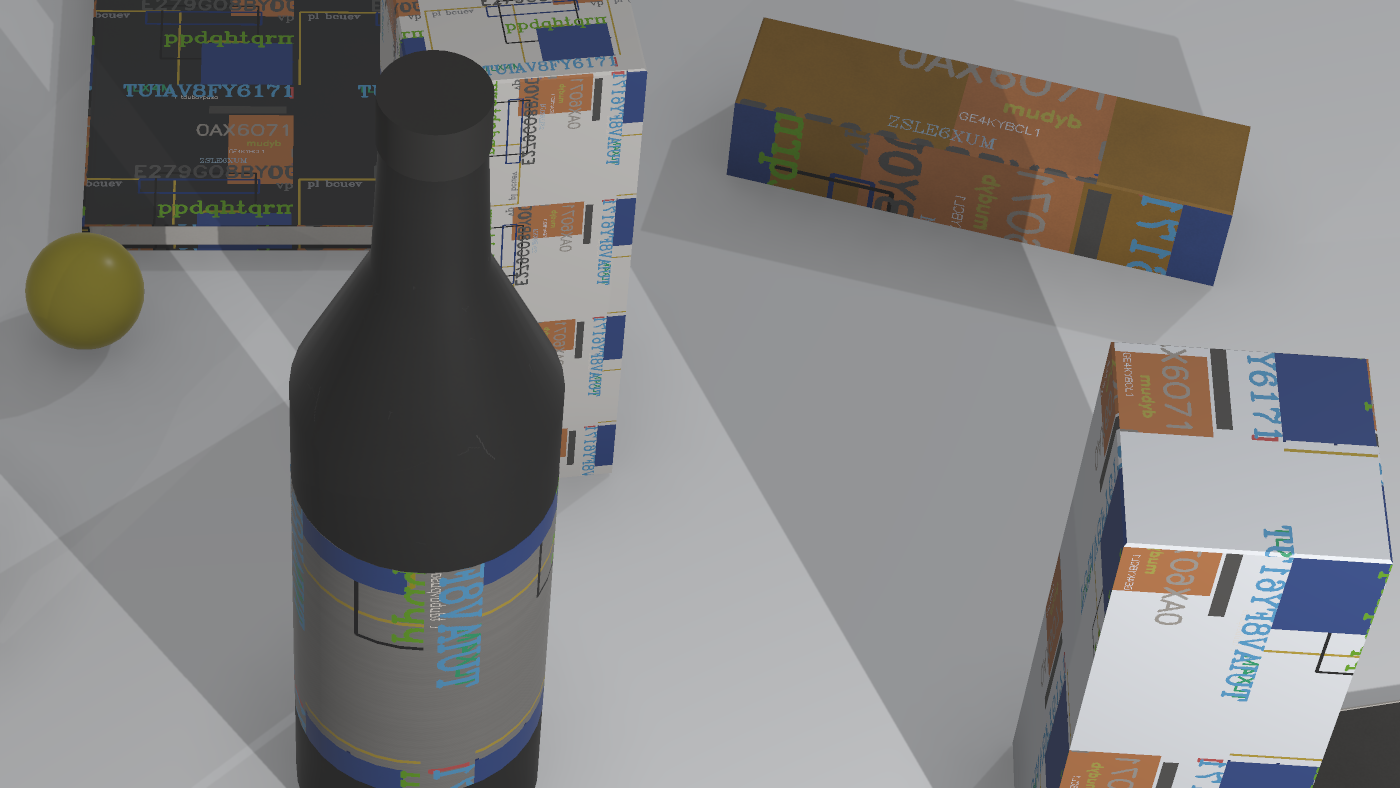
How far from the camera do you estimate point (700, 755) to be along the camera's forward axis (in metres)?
1.17

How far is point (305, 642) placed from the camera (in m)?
1.07

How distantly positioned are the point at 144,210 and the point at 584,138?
9.23 inches

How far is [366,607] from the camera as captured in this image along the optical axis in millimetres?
1034

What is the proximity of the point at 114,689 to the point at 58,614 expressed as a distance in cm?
3.5

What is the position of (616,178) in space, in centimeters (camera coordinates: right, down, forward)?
(-2.6, -6.6, 112.3)

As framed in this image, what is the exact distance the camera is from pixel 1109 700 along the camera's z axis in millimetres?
1033

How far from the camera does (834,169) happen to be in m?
1.31

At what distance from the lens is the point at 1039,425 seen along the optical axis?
1264mm

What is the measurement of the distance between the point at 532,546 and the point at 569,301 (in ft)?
0.48

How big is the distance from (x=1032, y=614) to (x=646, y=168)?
0.761ft

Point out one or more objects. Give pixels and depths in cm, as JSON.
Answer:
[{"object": "bottle", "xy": [424, 473], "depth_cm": 98.7}, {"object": "ball", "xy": [84, 291], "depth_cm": 122.5}]

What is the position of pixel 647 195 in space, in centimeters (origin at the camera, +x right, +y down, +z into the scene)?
(-1.9, -7.1, 131.9)

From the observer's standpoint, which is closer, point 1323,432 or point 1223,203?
point 1323,432

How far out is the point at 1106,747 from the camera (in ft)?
3.45

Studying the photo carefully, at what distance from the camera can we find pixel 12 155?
1.31 meters

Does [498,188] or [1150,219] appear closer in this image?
[498,188]

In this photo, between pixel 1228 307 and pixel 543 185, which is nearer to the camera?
pixel 543 185
